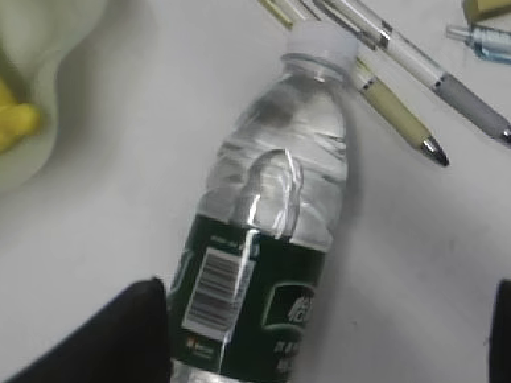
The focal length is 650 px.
Tell me which way, left or right, the TCP should go for the bottle.
left
Along the approach axis only, how far from the fingertips to the bottle? Give it in cm. No need to be exact. Leave out the unit.
12
